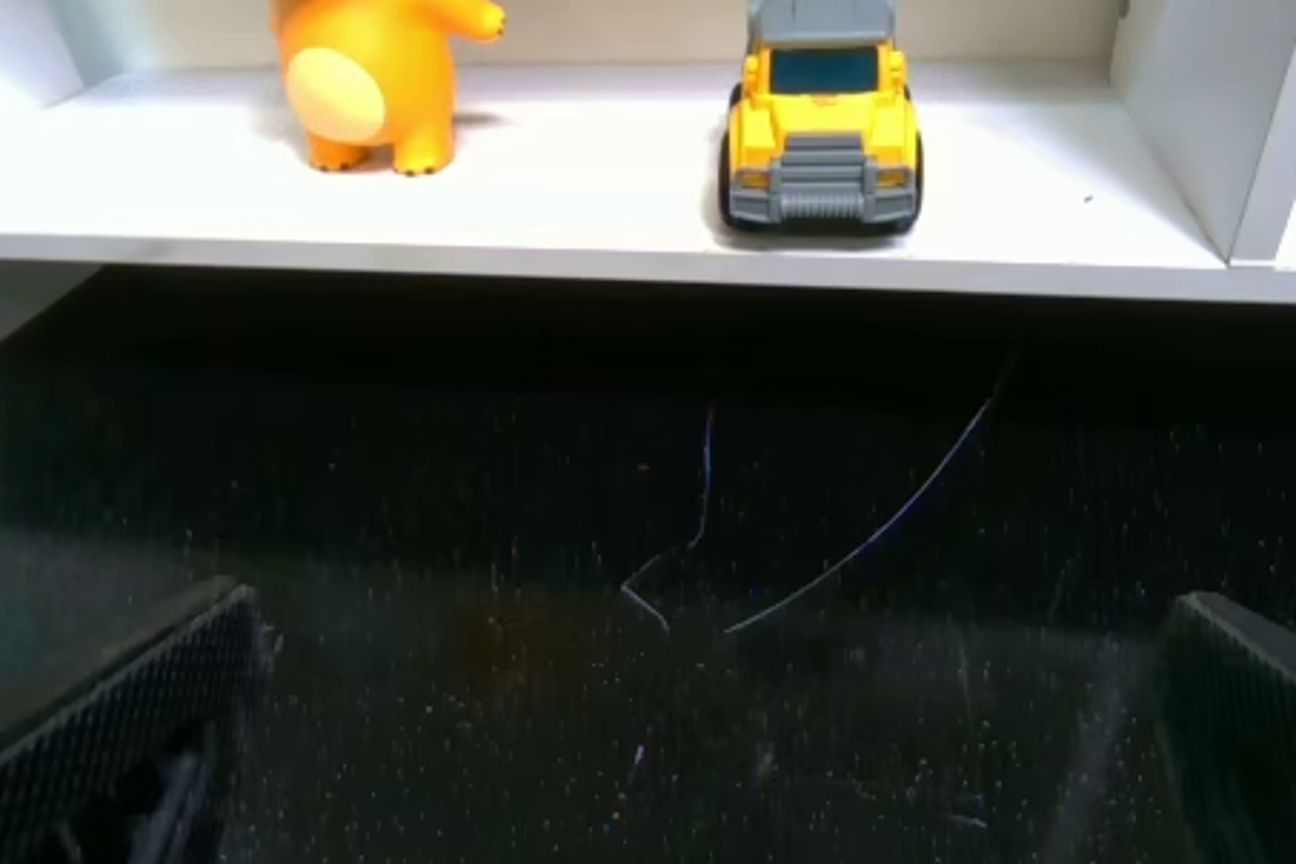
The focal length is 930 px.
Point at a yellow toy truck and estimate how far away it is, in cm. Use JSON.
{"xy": [822, 167], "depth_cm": 26.8}
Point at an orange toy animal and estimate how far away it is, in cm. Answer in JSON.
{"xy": [370, 7], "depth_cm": 32.7}
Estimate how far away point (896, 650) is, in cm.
27.3
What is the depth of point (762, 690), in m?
0.265
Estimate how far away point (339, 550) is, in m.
0.325
